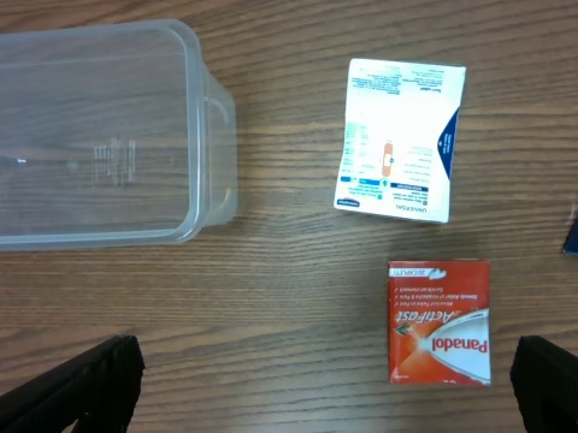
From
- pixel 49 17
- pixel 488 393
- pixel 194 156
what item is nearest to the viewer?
pixel 194 156

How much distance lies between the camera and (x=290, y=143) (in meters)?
0.32

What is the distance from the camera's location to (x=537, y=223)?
280mm

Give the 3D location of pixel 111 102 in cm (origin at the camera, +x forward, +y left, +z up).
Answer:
(35.3, 15.4, 10.0)

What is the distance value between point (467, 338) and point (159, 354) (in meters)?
0.25

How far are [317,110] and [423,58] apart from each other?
3.65 inches

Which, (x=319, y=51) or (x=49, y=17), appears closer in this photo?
(x=319, y=51)

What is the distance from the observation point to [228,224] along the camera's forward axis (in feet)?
1.09

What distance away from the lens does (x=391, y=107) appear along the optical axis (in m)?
0.27

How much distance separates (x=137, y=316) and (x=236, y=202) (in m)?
0.13

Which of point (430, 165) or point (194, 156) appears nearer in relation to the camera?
point (194, 156)

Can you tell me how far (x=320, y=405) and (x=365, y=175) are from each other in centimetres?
19.0

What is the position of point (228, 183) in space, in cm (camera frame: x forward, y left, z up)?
(31.1, 4.7, 2.6)

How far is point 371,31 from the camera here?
1.007 ft

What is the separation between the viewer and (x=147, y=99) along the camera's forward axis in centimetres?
34.6

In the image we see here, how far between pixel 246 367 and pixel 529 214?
256mm

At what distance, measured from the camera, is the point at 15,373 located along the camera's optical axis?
1.221 feet

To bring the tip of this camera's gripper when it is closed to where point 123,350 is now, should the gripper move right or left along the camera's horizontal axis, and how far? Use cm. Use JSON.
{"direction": "left", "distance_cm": 4.5}

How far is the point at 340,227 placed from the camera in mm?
311

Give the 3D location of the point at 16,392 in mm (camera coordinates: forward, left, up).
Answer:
(70, 46, -30)

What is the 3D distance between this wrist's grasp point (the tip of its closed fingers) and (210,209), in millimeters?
186

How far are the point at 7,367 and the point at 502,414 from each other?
0.43 meters

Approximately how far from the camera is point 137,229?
348mm

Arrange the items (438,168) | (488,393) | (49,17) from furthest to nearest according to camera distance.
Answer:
(49,17), (488,393), (438,168)

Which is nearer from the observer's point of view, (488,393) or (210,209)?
(210,209)

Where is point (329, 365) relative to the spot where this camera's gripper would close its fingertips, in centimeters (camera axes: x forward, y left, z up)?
(21.8, -2.5, -8.5)

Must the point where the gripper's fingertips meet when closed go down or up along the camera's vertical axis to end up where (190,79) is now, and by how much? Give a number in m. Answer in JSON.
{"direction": "up", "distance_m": 0.114}
